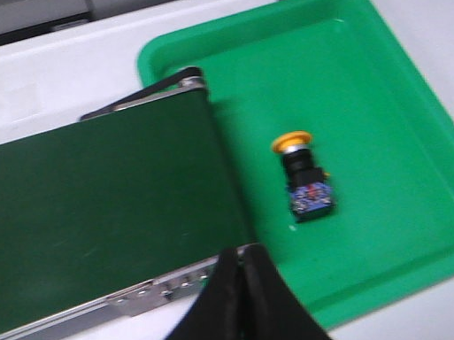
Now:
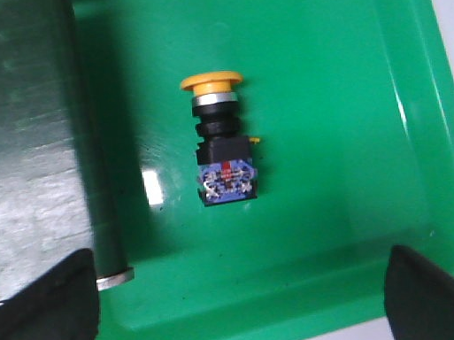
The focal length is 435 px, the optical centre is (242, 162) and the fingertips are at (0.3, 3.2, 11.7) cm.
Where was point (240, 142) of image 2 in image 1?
[317, 171]
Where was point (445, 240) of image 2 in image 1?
out of view
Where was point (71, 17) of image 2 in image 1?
[209, 108]
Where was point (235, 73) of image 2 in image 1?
[306, 132]
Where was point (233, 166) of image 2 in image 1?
[315, 186]
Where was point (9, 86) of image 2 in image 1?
[183, 143]
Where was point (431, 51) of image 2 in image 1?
[434, 108]
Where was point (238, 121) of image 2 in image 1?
[313, 162]
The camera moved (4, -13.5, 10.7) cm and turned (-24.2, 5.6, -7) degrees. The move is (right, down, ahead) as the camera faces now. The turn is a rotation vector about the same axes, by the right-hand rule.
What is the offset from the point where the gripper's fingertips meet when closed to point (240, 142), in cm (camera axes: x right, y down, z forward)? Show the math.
Same point in image 1: (317, 171)
Lens distortion: small
Corrected for the turn = (317, 171) rotated by (24.2, -5.6, 7) degrees = (288, -14)
Parallax in y = -14 - 142 = -156 px
Pixels from centre = -14 - 162 = -176 px
Depth = (focal length * move down - pixels from centre * move ahead) / parallax = (435 * (-13.5) - (-176) * 10.7) / (-156) = (-5872.5 - (-1883.2)) / (-156) = -3989.3 / (-156) = 25.6 cm
Right of the camera = (x - centre x) * depth / focal length = (240 - 242) * 25.6 / 435 = -0.1 cm
Down from the camera = (y - centre y) * depth / focal length = (142 - 162) * 25.6 / 435 = -1.2 cm
From the fingertips = (right, down, depth) - fingertips = (-0.1, -1.2, 25.6) - (0.3, 3.2, 11.7) = (-0.4, -4.4, 13.9) cm
Between the fingers? no
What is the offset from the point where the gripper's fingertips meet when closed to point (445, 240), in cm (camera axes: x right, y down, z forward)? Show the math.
Same point in image 1: out of view, so can't triangulate
Depth by eye: about 28.3 cm
Right of the camera = (x - centre x) * depth / focal length = (445 - 242) * 28.3 / 435 = 13.2 cm
Down from the camera = (y - centre y) * depth / focal length = (240 - 162) * 28.3 / 435 = 5.1 cm
From the fingertips = (right, down, depth) - fingertips = (13.2, 5.1, 28.3) - (0.3, 3.2, 11.7) = (12.9, 1.9, 16.6) cm
Between the fingers? no
